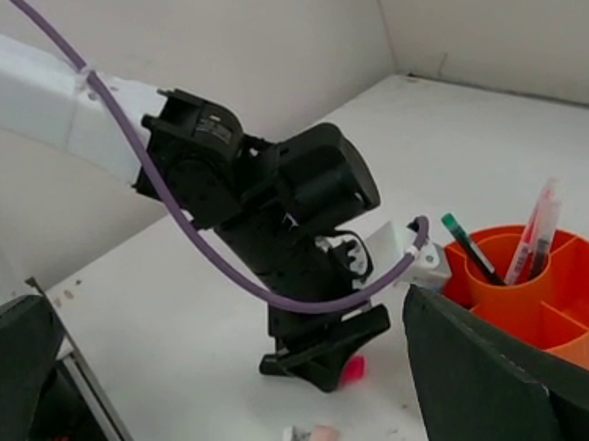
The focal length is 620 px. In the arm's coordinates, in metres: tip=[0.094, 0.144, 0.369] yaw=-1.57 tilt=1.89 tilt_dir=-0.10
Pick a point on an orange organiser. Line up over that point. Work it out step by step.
Orange organiser: at (539, 317)
Spot straight below the gripper: below the picture
Offset right in the picture ≈ 0.141 m
Offset up in the picture ≈ 0.236 m
Picture right, in the arm's axes = (cos(yaw), sin(yaw)) = (cos(-1.57), sin(-1.57)) = (0.001, -1.000)
Picture up, in the arm's axes = (-sin(yaw), cos(yaw)) = (1.000, 0.001)
Move = offset right · picture right + offset up · picture up = 0.141 · (0.001, -1.000) + 0.236 · (1.000, 0.001) = (0.236, -0.141) m
Target = tip + move = (0.094, 0.144) + (0.236, -0.141) = (0.330, 0.003) m
Distance to move = √(0.236² + (-0.141)²) = 0.275 m
Lined up before the move (within 0.02 m)? 0.275 ≥ 0.02, so no
